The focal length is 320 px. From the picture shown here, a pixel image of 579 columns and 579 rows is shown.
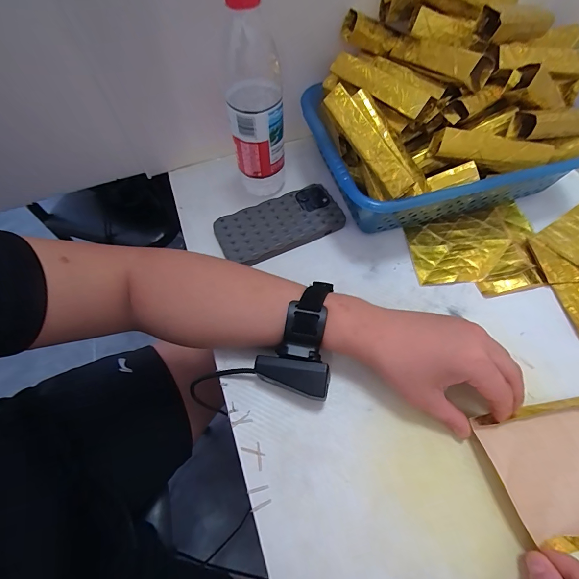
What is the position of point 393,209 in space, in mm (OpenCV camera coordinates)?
(110, -84, 341)

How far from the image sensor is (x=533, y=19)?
1.128 feet

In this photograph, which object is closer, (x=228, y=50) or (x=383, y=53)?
(x=228, y=50)

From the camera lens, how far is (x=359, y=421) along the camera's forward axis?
31.1 centimetres

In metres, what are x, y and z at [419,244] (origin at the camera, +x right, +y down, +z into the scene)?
(0.165, -0.057, 0.408)

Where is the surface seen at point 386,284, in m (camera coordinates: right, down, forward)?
(0.116, -0.006, 0.385)

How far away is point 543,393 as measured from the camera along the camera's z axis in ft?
1.06

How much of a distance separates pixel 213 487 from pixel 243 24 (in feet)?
3.41

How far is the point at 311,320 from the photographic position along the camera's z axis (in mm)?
292

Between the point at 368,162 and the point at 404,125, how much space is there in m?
0.08

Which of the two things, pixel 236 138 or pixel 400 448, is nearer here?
pixel 400 448

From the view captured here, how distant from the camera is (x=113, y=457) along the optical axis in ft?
1.67

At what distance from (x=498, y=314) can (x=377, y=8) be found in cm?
39.1

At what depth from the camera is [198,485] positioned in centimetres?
92.9

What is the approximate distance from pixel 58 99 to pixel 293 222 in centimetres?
27.9

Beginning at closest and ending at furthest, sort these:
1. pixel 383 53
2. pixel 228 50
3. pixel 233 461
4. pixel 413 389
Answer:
pixel 413 389
pixel 228 50
pixel 383 53
pixel 233 461

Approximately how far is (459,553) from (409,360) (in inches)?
6.26

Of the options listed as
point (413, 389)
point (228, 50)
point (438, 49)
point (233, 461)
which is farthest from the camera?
point (233, 461)

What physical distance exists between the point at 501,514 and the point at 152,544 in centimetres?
45.0

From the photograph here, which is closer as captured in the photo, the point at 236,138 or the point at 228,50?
the point at 228,50

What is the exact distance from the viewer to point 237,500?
90.4 cm

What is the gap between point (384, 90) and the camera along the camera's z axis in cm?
35.7

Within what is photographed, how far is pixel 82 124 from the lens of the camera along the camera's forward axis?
0.37 metres
